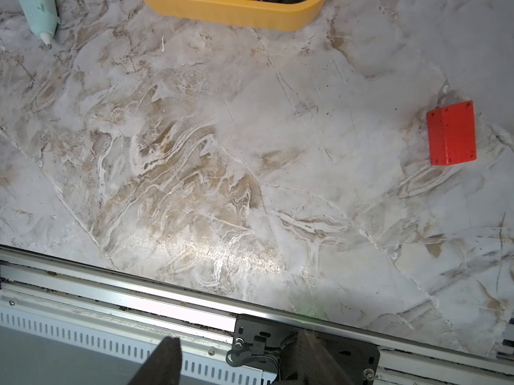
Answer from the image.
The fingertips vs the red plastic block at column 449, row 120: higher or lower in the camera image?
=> lower
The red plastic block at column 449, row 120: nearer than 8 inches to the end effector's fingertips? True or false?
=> false
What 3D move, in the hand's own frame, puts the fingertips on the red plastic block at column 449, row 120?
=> right: 8.6 inches, up: 2.2 inches, forward: 8.0 inches
